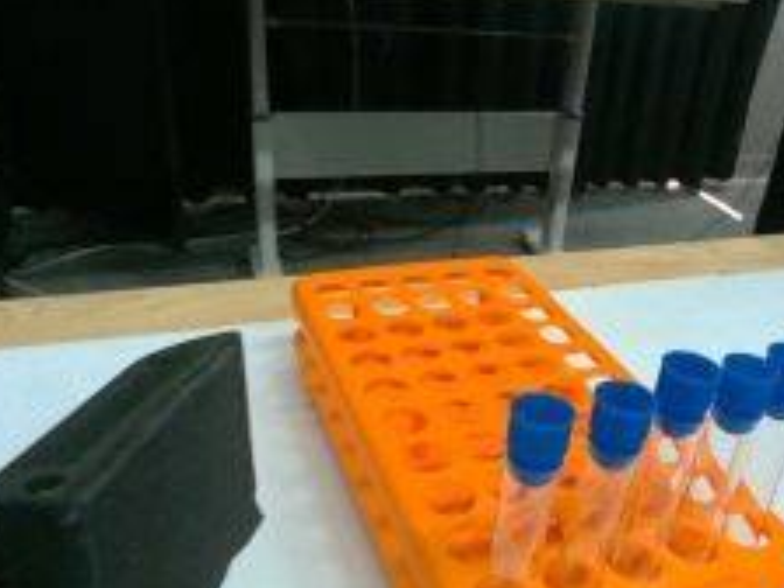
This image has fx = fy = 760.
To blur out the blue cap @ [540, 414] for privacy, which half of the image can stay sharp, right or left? left
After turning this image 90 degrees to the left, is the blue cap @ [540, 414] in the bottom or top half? top
